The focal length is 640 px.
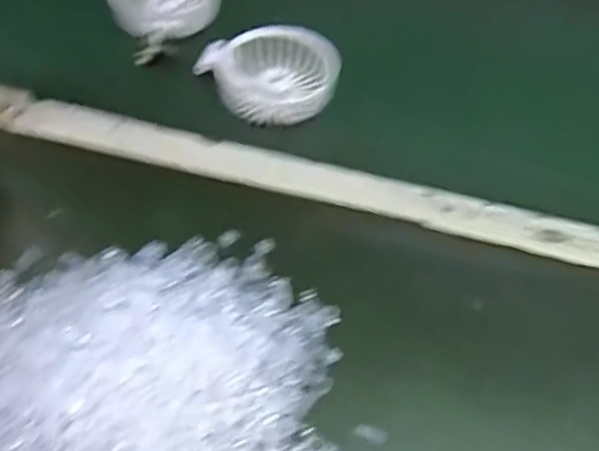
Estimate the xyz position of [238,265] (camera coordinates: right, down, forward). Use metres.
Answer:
(-0.038, 0.025, 0.397)

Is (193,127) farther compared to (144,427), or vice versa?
(193,127)

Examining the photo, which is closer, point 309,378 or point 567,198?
point 309,378

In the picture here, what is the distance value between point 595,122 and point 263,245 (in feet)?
1.314

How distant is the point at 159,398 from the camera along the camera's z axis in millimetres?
327

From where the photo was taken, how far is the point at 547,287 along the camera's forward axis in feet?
1.305

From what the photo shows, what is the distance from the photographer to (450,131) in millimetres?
638

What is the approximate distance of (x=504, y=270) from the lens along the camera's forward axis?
403mm

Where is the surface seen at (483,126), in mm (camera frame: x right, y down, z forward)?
(185, -99, 641)

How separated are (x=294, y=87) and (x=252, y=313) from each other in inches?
8.79

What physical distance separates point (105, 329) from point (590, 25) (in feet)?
1.769

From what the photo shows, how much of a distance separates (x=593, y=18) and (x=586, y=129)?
108 mm

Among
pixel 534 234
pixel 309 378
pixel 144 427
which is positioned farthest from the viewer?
pixel 534 234

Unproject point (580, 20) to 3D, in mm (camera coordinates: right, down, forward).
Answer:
(275, -200, 626)

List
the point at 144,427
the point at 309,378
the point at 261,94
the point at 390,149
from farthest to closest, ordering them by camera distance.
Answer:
1. the point at 390,149
2. the point at 261,94
3. the point at 309,378
4. the point at 144,427

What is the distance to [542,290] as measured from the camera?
0.397m

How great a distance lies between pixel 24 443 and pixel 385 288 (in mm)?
216

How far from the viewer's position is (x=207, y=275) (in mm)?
386

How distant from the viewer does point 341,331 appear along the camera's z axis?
0.377m

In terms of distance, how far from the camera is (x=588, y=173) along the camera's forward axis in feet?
2.057

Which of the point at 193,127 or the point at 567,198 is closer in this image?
the point at 193,127

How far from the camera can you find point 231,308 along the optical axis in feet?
1.208

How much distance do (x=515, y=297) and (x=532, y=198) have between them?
27.2 centimetres
